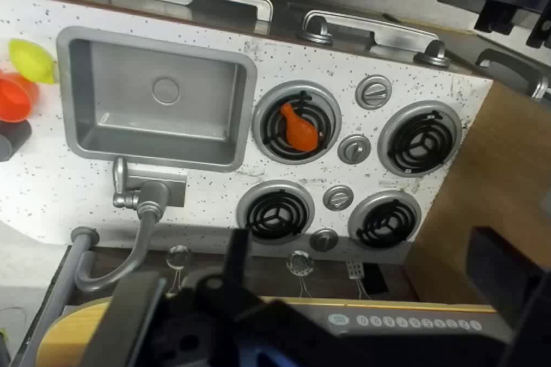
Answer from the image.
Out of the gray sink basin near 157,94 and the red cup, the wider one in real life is the gray sink basin.
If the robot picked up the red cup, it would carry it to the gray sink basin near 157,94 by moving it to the right in the frame.
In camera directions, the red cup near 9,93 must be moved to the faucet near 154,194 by 15 cm to the right, 12 cm down and 8 cm forward.
